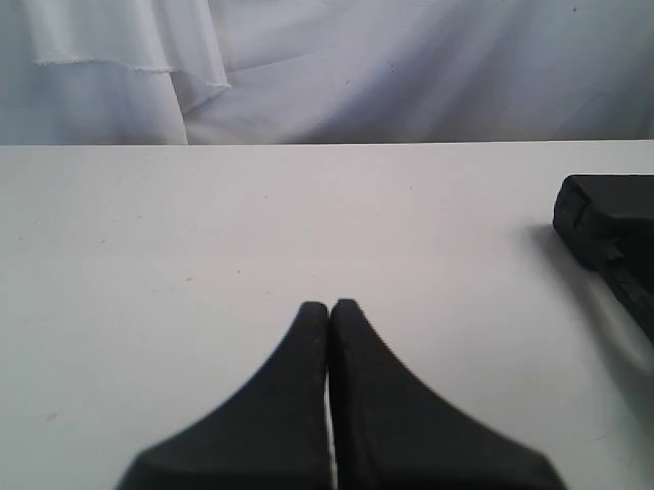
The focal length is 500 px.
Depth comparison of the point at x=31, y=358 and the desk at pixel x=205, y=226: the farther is the desk at pixel x=205, y=226.
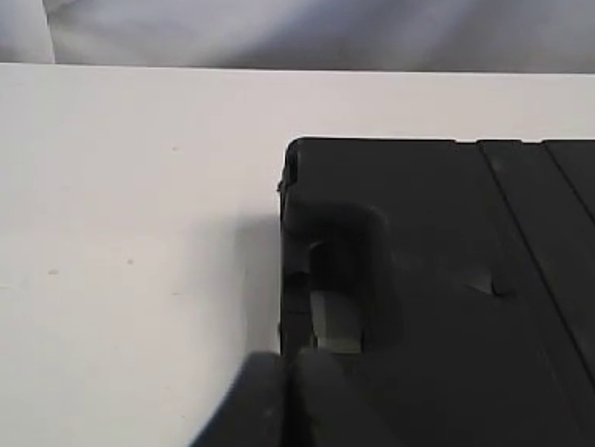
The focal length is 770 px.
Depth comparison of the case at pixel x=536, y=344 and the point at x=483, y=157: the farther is the point at x=483, y=157.
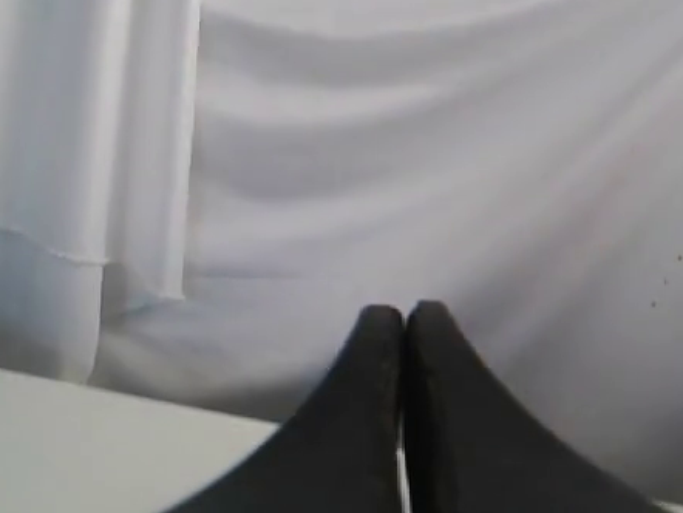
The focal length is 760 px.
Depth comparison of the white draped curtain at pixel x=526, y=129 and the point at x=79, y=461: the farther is the white draped curtain at pixel x=526, y=129.
